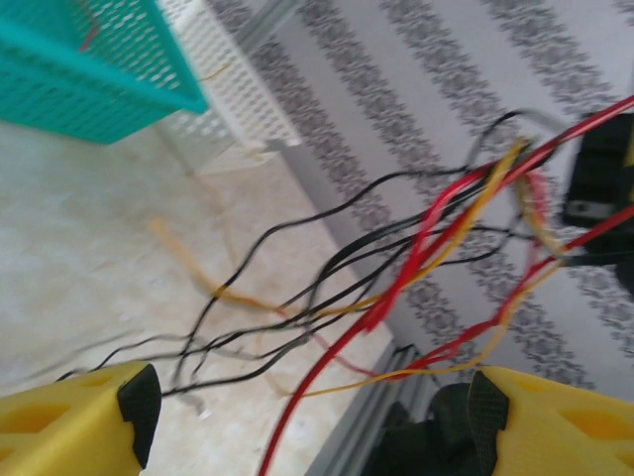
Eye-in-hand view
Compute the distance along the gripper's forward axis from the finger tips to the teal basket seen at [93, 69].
Close to 0.212 meters.
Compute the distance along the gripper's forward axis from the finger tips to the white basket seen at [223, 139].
Close to 0.380 meters.
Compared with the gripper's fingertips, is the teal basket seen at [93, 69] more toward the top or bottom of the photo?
The teal basket seen at [93, 69] is closer to the top edge than the gripper's fingertips.
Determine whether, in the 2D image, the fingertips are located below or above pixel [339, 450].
In the 2D image, the fingertips are above pixel [339, 450].
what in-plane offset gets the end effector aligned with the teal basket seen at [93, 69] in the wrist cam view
Just 0.148 meters to the left and 0.062 meters up.
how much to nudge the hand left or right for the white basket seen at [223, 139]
About 0.103 meters to the left, I think.
